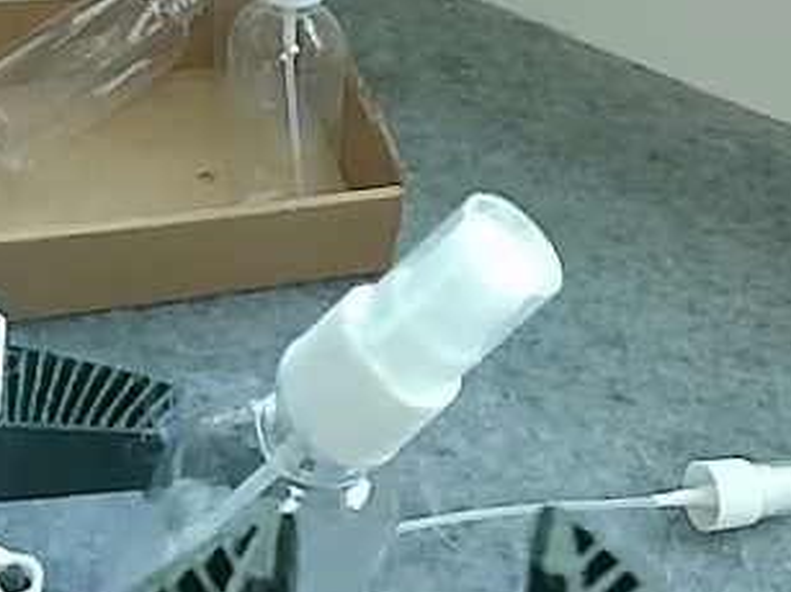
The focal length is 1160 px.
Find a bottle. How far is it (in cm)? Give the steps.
Location: (287, 42)
Edges: (230, 33), (343, 33)
Apparent size = 343 - 230 = 113 px
Actual size ≈ 3.9 cm
Depth = focal length * actual size / apparent size = 1160 * 3.9 / 113 = 40.0 cm
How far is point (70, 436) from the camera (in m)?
0.20
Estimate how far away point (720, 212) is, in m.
0.49
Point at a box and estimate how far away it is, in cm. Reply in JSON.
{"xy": [45, 240], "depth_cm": 38.2}
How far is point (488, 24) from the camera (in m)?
0.58
